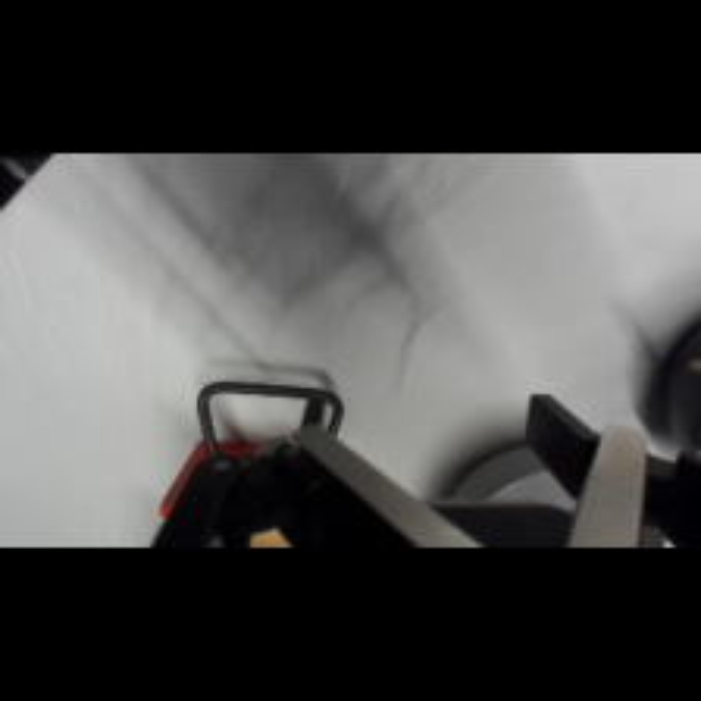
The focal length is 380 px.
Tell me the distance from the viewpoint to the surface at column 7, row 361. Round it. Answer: roughly 0.28 m
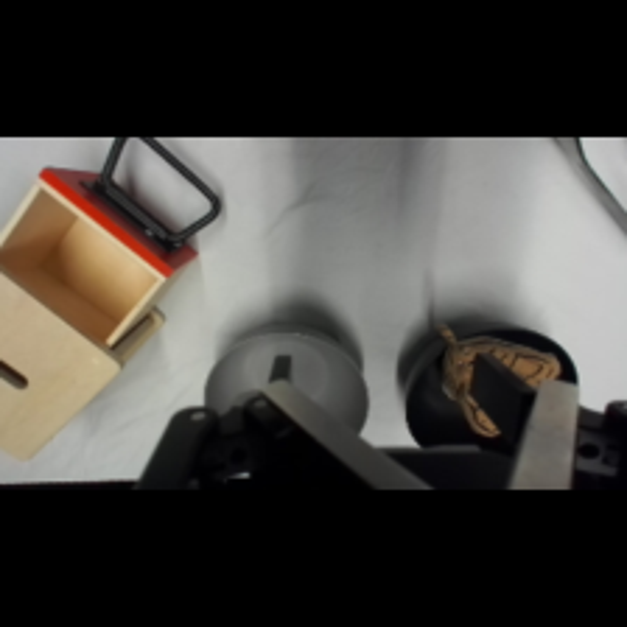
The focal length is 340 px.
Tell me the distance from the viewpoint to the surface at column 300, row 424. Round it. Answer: roughly 0.09 m
